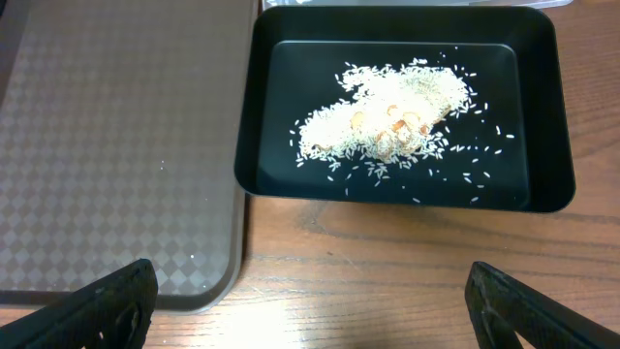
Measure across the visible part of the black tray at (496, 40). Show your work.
Real size ≈ 27.7 cm
Edges: (245, 93), (564, 111)
Size in the image = √((564 − 245)² + (111 − 93)²) = 320 px
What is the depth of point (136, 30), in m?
0.356
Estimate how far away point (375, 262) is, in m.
0.278
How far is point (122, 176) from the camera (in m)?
0.313
